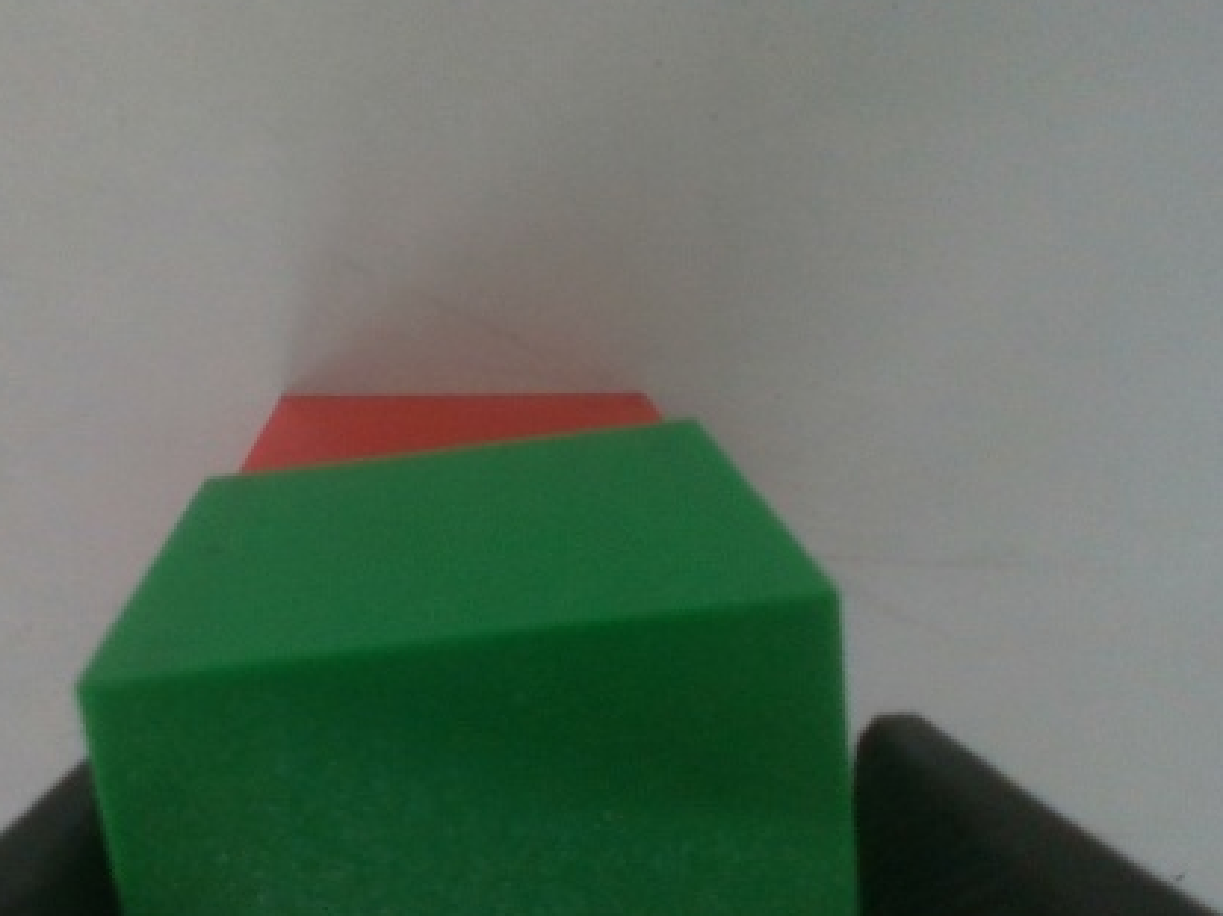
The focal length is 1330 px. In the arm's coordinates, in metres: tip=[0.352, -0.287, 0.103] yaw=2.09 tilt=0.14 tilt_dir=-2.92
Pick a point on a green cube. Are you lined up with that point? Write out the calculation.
Green cube: pixel (468, 734)
Spot straight below the gripper: (538, 821)
Offset right in the picture ≈ -0.006 m
Offset up in the picture ≈ 0.018 m
Picture right, in the arm's axes = (cos(yaw), sin(yaw)) = (cos(2.09), sin(2.09)) = (-0.496, 0.868)
Picture up, in the arm's axes = (-sin(yaw), cos(yaw)) = (-0.868, -0.496)
Move = offset right * picture right + offset up * picture up = -0.006 * (-0.496, 0.868) + 0.018 * (-0.868, -0.496) = (-0.013, -0.014) m
Goal = tip + move = (0.352, -0.287) + (-0.013, -0.014) = (0.339, -0.301) m
Length of the move = sqrt((-0.013)^2 + (-0.014)^2) = 0.019 m
Lined up (within 0.02 m)? 0.019 < 0.02, so yes
